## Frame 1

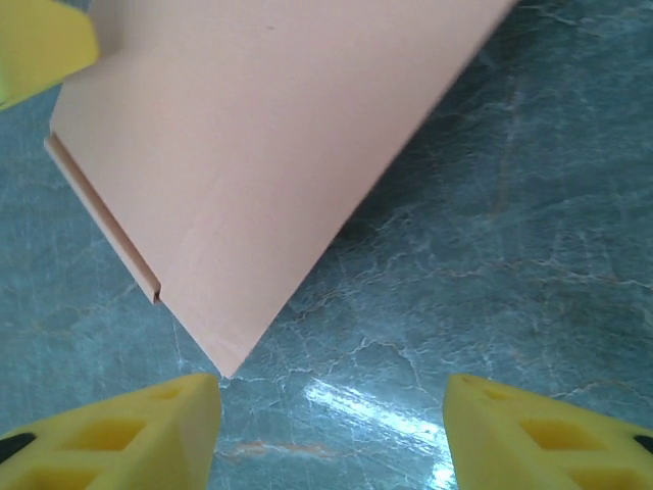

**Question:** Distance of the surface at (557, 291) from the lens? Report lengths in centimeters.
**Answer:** about 11.3 cm

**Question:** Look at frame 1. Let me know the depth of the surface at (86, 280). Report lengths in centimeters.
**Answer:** about 23.9 cm

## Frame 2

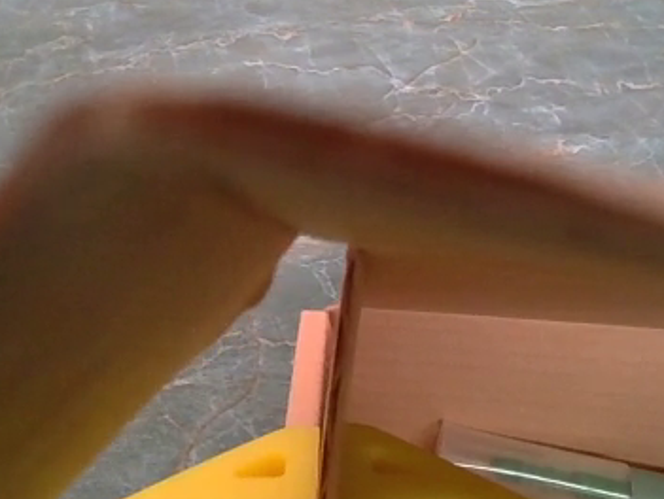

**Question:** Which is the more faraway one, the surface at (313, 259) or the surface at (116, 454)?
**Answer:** the surface at (313, 259)

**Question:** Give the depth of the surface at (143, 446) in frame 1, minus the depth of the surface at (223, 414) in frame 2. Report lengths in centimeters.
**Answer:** -11.3 cm

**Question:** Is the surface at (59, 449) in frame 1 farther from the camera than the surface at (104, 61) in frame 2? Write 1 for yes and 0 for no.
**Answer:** 0

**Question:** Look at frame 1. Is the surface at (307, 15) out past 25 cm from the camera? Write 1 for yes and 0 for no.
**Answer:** 0

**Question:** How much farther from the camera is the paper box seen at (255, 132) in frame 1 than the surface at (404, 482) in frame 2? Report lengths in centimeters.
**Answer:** 3.4 cm

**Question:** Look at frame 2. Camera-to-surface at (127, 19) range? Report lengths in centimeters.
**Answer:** about 28.6 cm

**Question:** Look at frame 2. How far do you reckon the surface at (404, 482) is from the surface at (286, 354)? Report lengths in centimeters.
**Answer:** about 10.9 cm

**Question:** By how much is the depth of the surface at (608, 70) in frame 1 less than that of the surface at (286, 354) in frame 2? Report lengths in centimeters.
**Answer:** 8.2 cm

